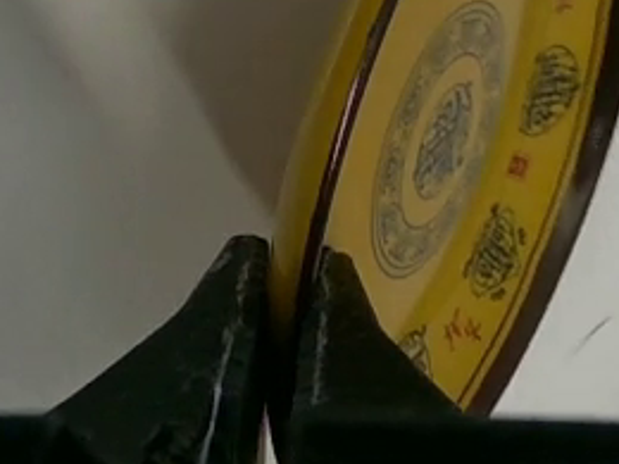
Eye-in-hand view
**Question:** Say which is nearer to the lens: the spot at pixel (29, 403) or the spot at pixel (532, 260).
**Answer:** The spot at pixel (29, 403).

**Question:** Which is closest to the camera between the spot at pixel (82, 415) and the dark yellow patterned plate at (494, 58)?
**Answer:** The spot at pixel (82, 415).

**Question:** Which is at less depth: the spot at pixel (194, 196) or the spot at pixel (517, 396)?
**Answer:** The spot at pixel (194, 196).

**Question:** What's the z-distance of the spot at pixel (58, 236) from the camera?
**Answer:** ~17.3 centimetres.

**Question:** depth of the spot at pixel (422, 174)
**Answer:** ~19.1 centimetres.

**Question:** I'm wondering how far the spot at pixel (532, 260) is from the dark yellow patterned plate at (494, 58).
**Answer:** ~5.2 centimetres.

**Question:** How far does the spot at pixel (422, 174) sit from the spot at pixel (82, 415)?
**Answer:** ~11.9 centimetres.

**Question:** Between the spot at pixel (29, 403) and the spot at pixel (194, 196), how far is it?
**Answer:** ~5.1 centimetres.

